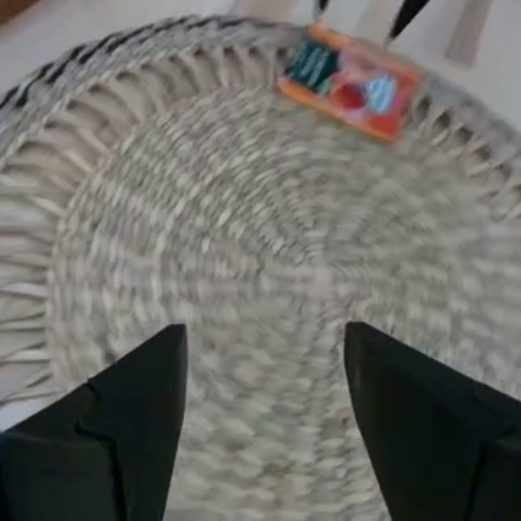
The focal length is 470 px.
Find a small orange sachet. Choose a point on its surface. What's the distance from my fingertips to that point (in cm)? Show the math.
Where the fingertips would meet: pixel (270, 347), depth ≈ 11.0 cm
Small orange sachet: pixel (345, 78), depth ≈ 28.2 cm
Ahead = object depth − fingertip depth = 28.2 − 11.0 = 17.2 cm
Right of the fingertips ≈ 6.1 cm
Down from the fingertips ≈ -13.2 cm
Straight-line distance = √(ahead² + right² + down²) = √(17.2² + 6.1² + (-13.2)²) = 22.5 cm
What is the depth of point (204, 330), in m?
0.205
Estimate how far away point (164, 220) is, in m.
0.225
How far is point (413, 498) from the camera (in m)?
0.076
